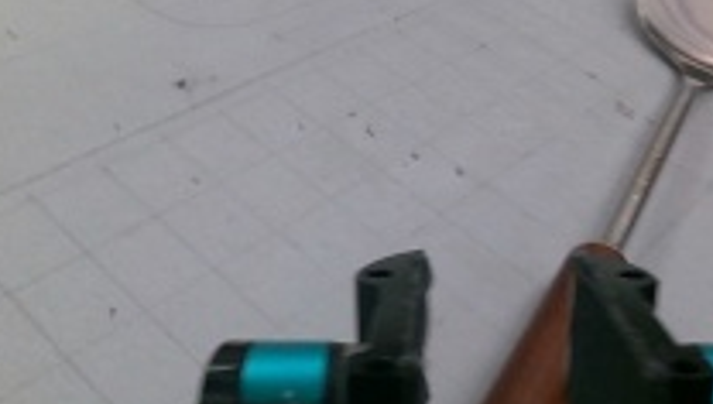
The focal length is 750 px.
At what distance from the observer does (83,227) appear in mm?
194

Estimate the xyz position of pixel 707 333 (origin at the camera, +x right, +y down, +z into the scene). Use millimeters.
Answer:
(92, 34, 185)

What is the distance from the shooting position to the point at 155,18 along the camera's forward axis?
0.868ft

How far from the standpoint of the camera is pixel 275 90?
0.795 ft

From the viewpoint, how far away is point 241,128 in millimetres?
228

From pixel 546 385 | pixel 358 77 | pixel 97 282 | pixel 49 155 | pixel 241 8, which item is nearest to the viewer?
pixel 546 385

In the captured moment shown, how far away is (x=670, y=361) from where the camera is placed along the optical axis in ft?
0.242

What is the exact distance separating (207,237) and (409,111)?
0.268 ft

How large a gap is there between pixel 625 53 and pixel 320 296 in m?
0.170

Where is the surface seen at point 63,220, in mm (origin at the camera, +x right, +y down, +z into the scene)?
(-73, 5, 195)

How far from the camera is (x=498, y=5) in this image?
0.978 ft

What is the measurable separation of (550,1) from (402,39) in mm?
75

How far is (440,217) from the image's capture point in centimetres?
20.8

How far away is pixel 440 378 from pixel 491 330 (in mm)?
20

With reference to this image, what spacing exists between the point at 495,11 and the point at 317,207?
0.133 meters

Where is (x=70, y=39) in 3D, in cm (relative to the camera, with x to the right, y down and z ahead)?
(-9.0, -5.1, 25.2)

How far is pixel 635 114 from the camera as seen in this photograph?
25.4 centimetres

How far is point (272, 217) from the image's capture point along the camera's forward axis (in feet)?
0.664

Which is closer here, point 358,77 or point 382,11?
point 358,77

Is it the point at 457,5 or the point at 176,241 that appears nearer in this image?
the point at 176,241

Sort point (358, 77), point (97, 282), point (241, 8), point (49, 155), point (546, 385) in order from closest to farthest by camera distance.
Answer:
point (546, 385)
point (97, 282)
point (49, 155)
point (358, 77)
point (241, 8)

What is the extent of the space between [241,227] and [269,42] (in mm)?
87

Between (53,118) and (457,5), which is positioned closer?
(53,118)
